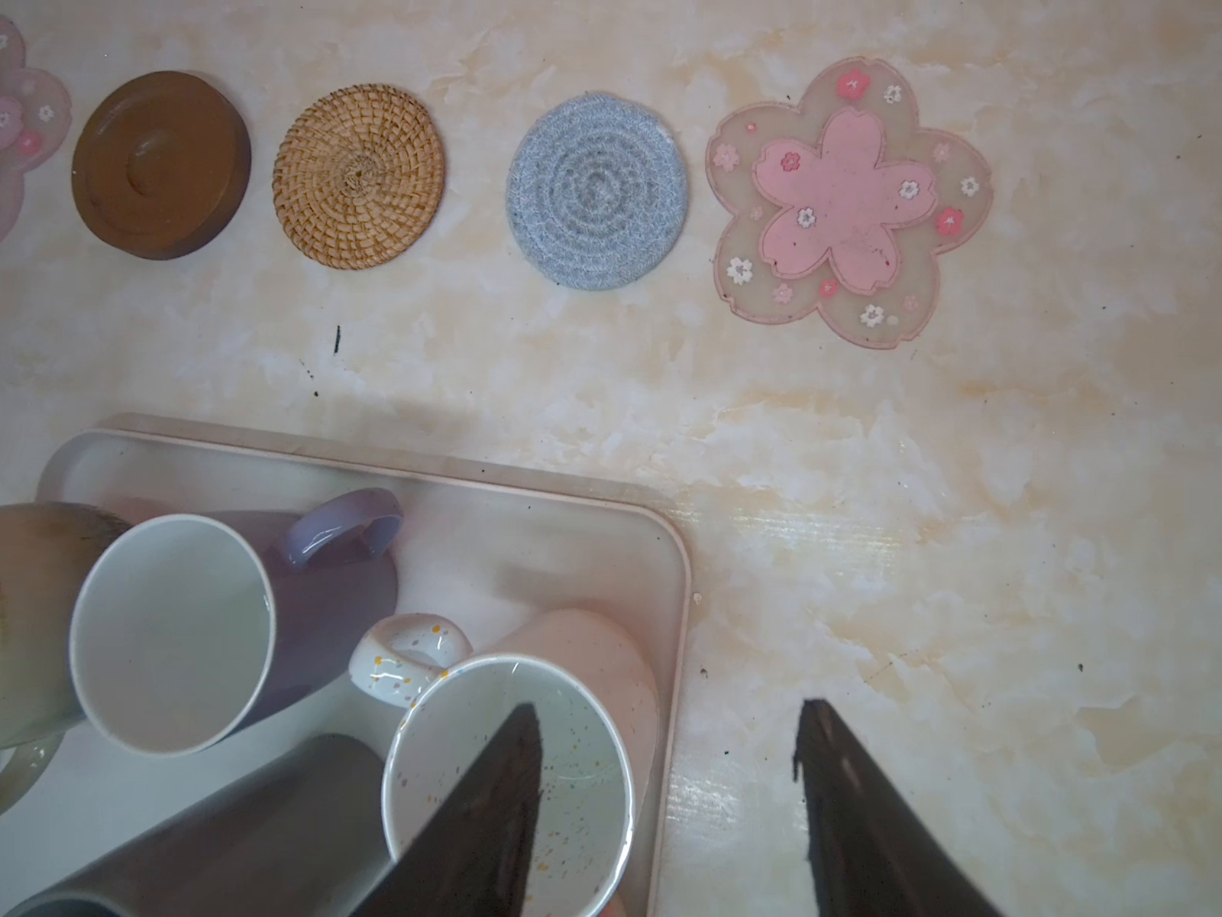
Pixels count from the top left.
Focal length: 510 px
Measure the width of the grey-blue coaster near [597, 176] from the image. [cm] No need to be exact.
~11 centimetres.
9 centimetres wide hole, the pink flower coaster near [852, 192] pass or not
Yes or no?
No.
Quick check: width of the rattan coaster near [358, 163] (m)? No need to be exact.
~0.11 metres.
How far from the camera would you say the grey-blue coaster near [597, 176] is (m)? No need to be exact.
~0.29 metres.
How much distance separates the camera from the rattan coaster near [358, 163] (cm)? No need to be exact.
~31 centimetres.
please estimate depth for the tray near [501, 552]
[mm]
~277 millimetres.
